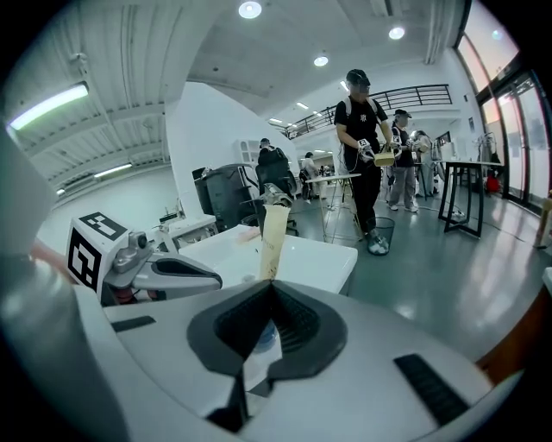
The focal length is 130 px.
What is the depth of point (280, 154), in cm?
170.8
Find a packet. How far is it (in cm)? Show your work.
Position in the image: (273, 243)
Edges: (261, 241), (283, 243)
Span in pixels = √((283 - 261)² + (243 - 241)²) = 22 px
Actual span ≈ 2.4 cm
Depth = focal length × actual span / span in pixels = 130 × 2.4 / 22 = 14.2 cm
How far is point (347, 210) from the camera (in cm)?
212.3
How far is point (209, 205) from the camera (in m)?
1.97
